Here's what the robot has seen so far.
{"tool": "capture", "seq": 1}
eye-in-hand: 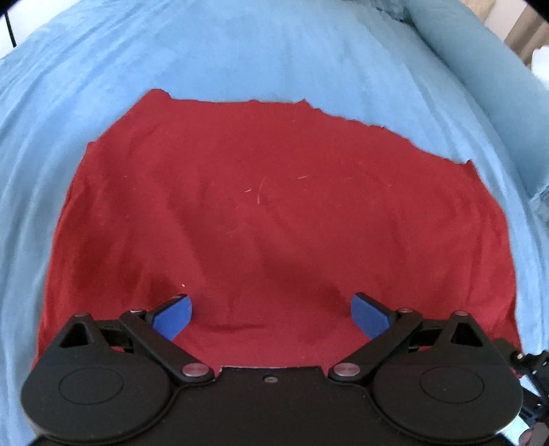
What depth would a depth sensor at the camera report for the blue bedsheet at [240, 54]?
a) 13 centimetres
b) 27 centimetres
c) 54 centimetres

b

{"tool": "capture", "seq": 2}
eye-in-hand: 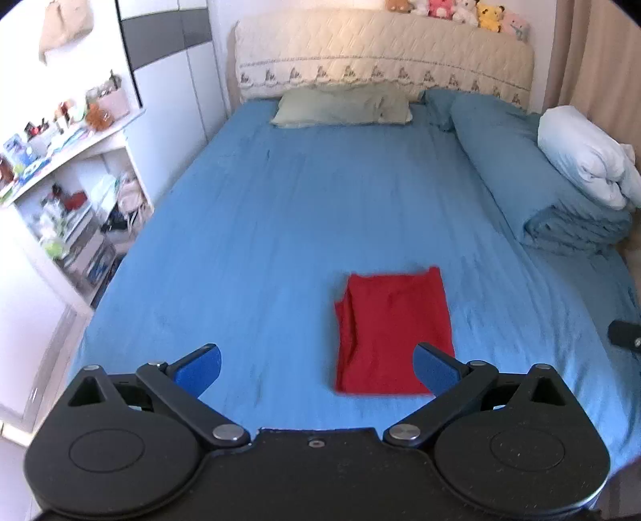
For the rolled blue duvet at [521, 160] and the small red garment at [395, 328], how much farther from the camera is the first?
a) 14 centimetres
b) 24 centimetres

a

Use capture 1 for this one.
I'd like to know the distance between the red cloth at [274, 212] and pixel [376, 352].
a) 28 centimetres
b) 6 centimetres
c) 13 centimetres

c

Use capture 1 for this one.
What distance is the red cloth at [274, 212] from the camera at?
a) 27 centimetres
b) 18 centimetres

b

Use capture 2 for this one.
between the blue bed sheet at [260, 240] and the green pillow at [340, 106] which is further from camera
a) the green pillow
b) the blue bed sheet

a

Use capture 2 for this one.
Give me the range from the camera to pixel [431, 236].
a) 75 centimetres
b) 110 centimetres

a

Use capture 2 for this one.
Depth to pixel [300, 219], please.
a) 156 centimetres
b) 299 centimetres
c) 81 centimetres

c

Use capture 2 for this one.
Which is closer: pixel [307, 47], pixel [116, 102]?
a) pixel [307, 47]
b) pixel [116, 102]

b

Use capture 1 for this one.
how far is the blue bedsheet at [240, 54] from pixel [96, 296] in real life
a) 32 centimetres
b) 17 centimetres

a

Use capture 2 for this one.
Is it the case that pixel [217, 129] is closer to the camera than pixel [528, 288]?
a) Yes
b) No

b

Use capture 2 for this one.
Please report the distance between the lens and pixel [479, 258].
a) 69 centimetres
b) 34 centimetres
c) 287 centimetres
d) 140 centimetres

a

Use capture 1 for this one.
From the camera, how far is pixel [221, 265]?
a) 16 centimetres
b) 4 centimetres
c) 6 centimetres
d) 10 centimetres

a

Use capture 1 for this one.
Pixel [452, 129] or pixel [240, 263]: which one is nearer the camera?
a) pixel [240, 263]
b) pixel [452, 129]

a

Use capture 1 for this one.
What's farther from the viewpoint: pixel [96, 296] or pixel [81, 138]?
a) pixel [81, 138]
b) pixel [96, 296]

a

